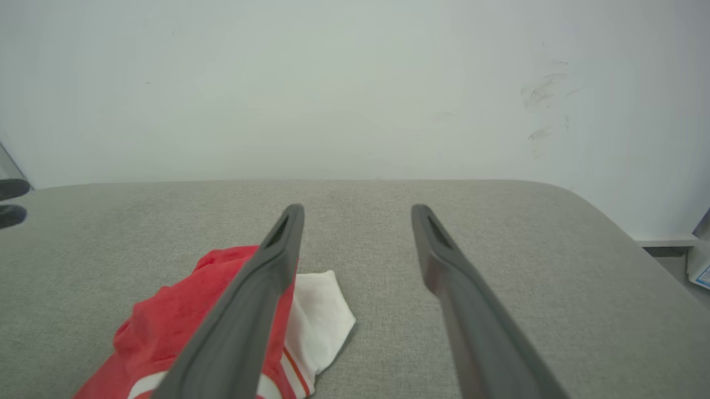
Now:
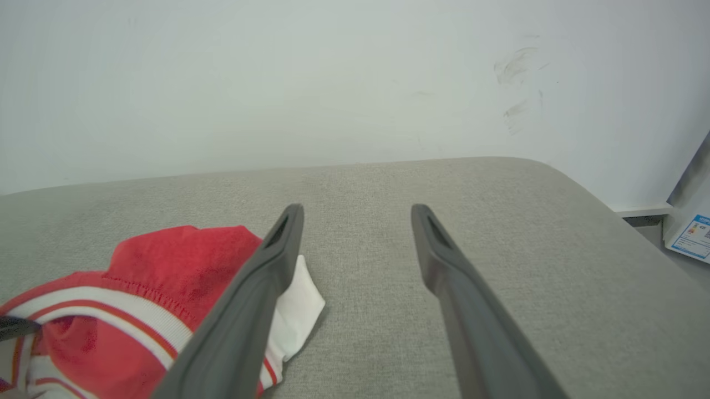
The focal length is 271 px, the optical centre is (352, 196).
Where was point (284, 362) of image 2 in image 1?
[316, 375]
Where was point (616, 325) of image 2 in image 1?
[638, 361]
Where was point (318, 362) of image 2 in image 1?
[347, 376]
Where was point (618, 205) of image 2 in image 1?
[639, 234]
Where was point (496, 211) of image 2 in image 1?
[520, 238]
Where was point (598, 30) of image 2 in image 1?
[627, 59]
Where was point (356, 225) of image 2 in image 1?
[383, 243]
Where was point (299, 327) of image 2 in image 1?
[330, 341]
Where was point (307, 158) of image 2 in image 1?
[330, 170]
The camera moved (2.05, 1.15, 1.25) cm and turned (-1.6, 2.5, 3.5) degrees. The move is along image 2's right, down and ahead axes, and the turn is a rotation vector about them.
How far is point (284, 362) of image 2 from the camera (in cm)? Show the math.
Same point in image 1: (316, 375)
Lens distortion: small
With the camera's turn undone = (316, 375) rotated by (1.6, -2.5, -3.5) degrees = (315, 368)
Disparity in x = 315 - 284 = 31 px
Pixels from centre = 315 - 352 = -37 px
Depth = (focal length · move right - pixels from centre · move ahead) / disparity = (271 · 2.05 - (-37) · 1.25) / 31 = (555.55 - (-46.25)) / 31 = 601.8 / 31 = 19.4 cm
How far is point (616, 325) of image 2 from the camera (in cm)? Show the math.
Same point in image 1: (638, 361)
Lens distortion: too large to triangulate
Depth ≈ 19.9 cm
